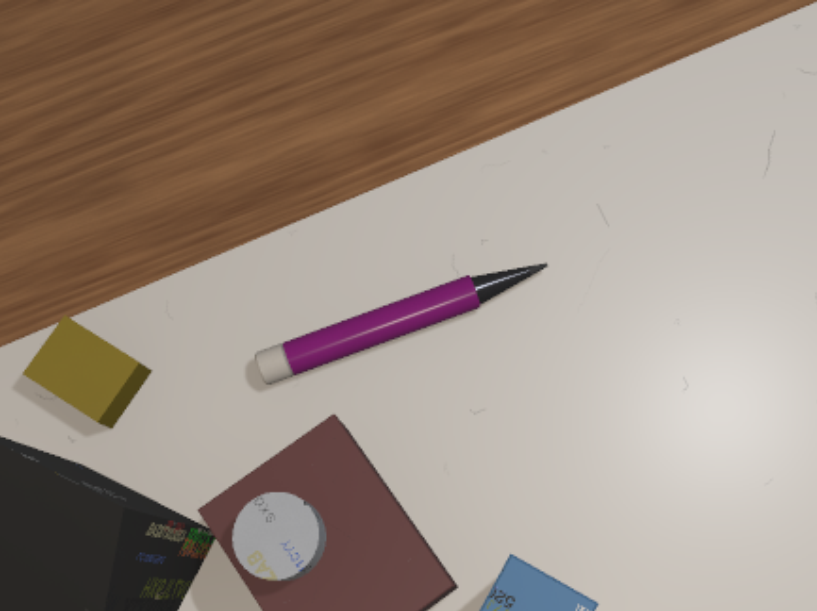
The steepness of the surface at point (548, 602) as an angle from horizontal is 0°.
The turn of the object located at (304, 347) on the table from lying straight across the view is 19°.
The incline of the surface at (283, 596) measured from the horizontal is 0°.
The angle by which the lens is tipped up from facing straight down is 18°.
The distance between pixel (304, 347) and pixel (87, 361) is 8.7 centimetres.
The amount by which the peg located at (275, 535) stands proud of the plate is 1.4 centimetres.
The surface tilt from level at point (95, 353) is 0°.
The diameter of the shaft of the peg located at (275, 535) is 3.1 centimetres.
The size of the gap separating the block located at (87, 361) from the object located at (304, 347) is 4.5 centimetres.
